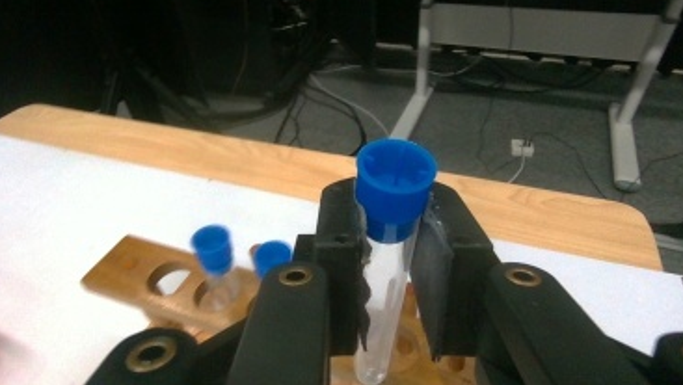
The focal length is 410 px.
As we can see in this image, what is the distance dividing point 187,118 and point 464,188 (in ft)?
4.666

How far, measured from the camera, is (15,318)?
0.299m

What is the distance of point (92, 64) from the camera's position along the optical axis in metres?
1.446

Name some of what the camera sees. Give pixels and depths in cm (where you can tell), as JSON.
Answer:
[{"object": "blue cap", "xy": [395, 190]}, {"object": "wooden rack", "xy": [151, 281], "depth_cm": 21.1}]

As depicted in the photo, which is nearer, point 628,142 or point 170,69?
point 628,142

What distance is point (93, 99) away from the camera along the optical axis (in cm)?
147.4

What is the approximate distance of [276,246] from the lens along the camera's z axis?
174mm

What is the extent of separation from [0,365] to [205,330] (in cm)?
18.8

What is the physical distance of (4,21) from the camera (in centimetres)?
116.4

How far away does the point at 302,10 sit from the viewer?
1.876 metres

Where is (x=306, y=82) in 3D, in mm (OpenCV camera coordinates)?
(-168, -525, 1937)

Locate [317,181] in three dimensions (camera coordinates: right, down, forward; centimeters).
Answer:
(-2.5, -1.2, 42.6)

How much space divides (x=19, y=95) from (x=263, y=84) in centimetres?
79.7

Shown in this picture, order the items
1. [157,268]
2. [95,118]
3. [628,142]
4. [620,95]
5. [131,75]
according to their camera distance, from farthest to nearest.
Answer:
[620,95] → [131,75] → [628,142] → [95,118] → [157,268]

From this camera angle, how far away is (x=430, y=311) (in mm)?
82

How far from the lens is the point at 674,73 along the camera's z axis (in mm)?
1766

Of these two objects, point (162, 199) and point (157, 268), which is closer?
point (157, 268)

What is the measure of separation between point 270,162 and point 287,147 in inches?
1.21
